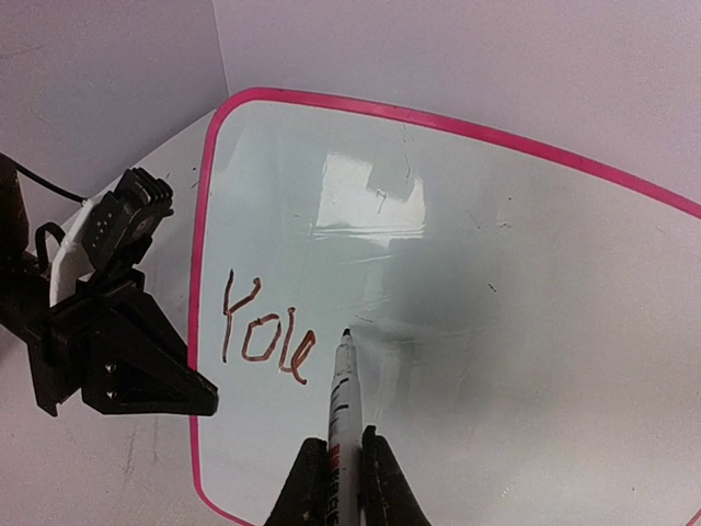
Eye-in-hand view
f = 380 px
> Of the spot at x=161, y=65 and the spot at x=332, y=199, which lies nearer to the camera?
the spot at x=332, y=199
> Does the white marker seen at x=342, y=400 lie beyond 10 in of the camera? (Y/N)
N
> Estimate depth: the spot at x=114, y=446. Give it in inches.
11.0 in
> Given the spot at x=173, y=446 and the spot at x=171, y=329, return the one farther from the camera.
the spot at x=173, y=446
